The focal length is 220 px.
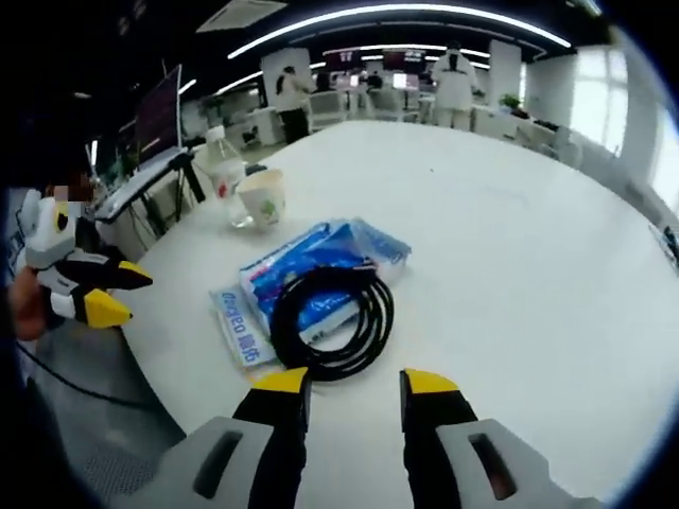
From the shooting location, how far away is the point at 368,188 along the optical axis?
0.41 metres

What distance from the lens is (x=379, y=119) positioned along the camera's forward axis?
7.618ft

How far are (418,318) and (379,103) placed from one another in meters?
2.76

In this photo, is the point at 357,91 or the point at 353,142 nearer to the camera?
the point at 353,142

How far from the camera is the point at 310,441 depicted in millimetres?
138

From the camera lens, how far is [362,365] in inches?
6.74

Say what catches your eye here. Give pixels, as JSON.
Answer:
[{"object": "cable coil", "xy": [332, 319]}]

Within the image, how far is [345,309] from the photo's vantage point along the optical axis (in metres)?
0.22

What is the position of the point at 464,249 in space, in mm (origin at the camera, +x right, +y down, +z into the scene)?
(152, -19, 272)

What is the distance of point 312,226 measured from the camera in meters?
0.34

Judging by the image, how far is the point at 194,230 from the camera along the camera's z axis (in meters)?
0.38

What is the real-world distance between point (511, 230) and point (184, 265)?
0.55 m

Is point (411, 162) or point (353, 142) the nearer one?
point (411, 162)

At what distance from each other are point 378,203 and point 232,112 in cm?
492.5

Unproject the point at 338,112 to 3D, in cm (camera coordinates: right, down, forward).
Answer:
(-13.1, -186.9, 232.2)

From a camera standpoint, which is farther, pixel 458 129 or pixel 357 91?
pixel 357 91

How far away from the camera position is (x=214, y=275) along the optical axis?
11.18 inches

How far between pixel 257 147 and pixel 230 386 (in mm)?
4228
